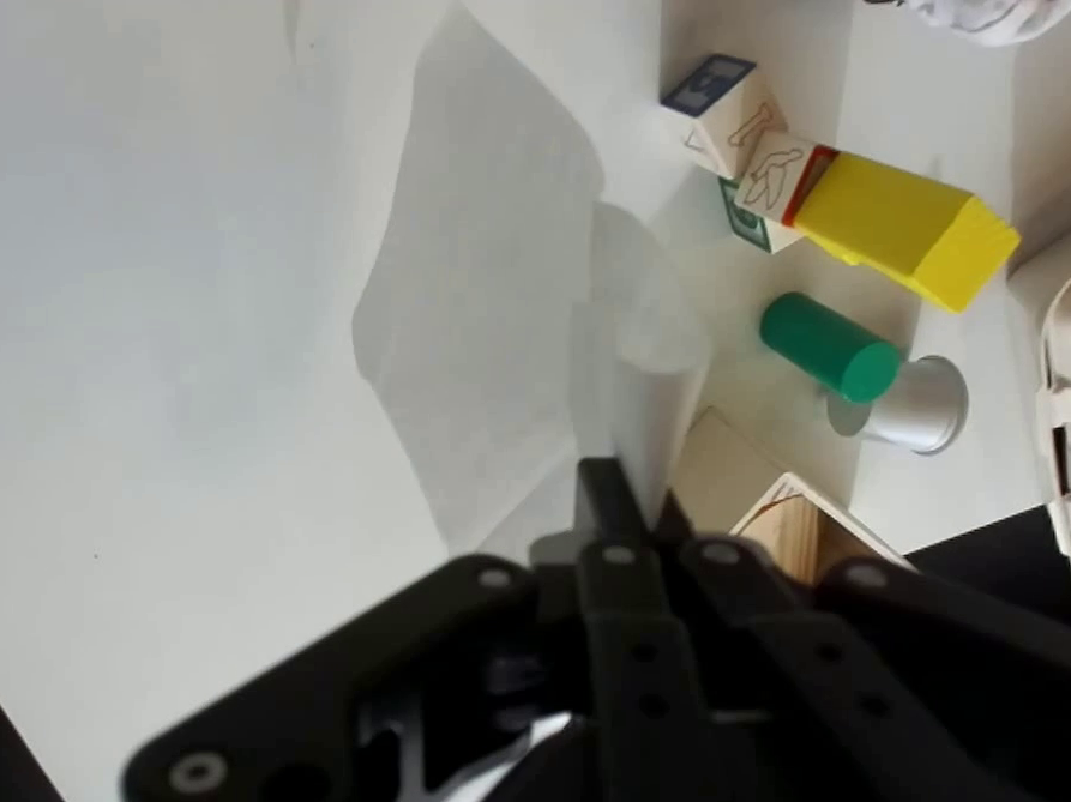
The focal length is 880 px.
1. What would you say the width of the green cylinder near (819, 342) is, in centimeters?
2.9 cm or so.
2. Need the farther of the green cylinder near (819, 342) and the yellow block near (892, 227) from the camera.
Looks like the green cylinder.
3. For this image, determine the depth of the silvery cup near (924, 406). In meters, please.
I'd estimate 0.406 m.
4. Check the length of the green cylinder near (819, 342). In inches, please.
I'd guess 2.6 in.
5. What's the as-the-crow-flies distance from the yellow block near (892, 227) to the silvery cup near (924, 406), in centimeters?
Around 15.7 cm, point to point.
